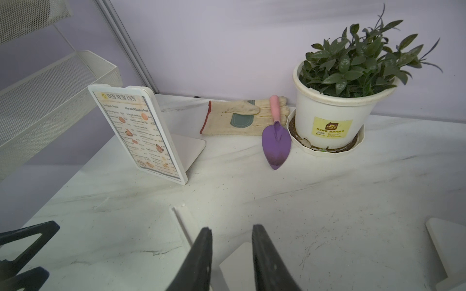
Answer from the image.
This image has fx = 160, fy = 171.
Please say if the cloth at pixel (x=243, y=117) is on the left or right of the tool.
Right, as far as I can tell.
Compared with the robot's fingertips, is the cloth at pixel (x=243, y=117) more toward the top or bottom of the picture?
The cloth at pixel (x=243, y=117) is nearer the top of the picture than the robot's fingertips.
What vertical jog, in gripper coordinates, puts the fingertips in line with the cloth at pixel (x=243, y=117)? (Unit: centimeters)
The gripper's vertical error to the cloth at pixel (x=243, y=117), expressed in its own frame, is 6.6 centimeters down.
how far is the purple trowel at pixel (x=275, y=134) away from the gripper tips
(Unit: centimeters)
The fingertips are 31.7 centimeters from the purple trowel at pixel (x=275, y=134).
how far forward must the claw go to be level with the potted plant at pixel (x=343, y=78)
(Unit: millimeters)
Approximately 197 millimeters.
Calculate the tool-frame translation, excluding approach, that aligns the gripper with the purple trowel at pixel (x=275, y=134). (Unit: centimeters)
Aligning the claw with the purple trowel at pixel (x=275, y=134) in gripper coordinates takes 10.5 centimeters to the right and 7.0 centimeters down.
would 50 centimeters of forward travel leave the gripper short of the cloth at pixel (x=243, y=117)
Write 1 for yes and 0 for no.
0
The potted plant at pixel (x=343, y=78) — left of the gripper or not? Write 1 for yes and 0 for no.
0
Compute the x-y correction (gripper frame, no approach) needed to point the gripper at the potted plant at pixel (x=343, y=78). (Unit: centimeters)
Aligning the claw with the potted plant at pixel (x=343, y=78) in gripper coordinates takes 16.7 centimeters to the right and 5.9 centimeters up.
